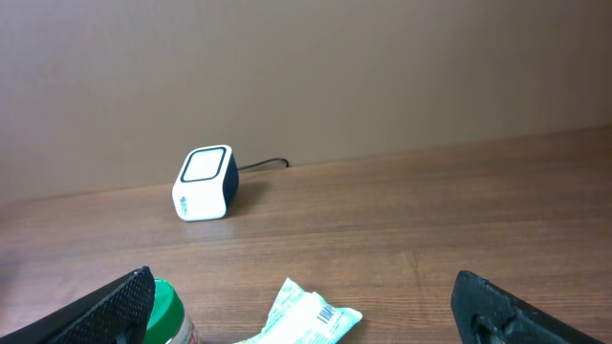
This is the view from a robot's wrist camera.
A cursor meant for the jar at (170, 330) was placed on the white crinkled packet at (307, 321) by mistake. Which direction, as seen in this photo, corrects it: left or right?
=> left
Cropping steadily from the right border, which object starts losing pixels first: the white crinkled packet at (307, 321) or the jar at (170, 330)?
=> the white crinkled packet
